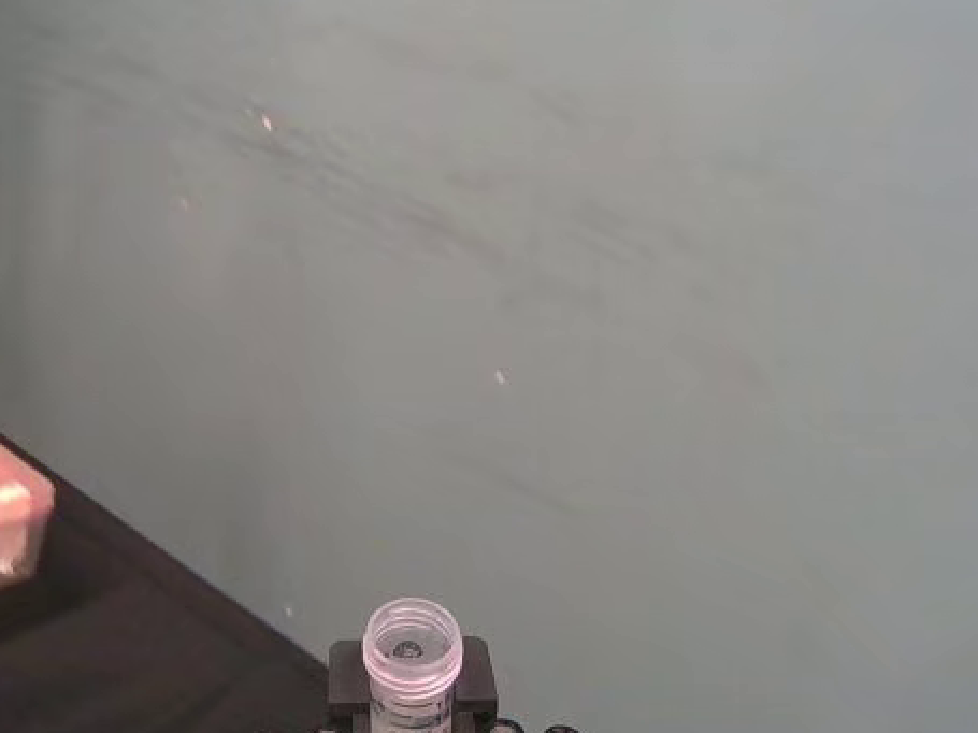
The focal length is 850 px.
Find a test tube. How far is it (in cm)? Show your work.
Pixel: (413, 652)
Opposite edges: (370, 717), (450, 717)
Size in the image = 450 − 370 = 80 px
Physical size ≈ 1.4 cm
Distance = focal length × physical size / size in the image = 850 × 1.4 / 80 = 14.9 cm
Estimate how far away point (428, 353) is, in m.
0.75
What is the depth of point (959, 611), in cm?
57.3
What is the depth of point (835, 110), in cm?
56.3
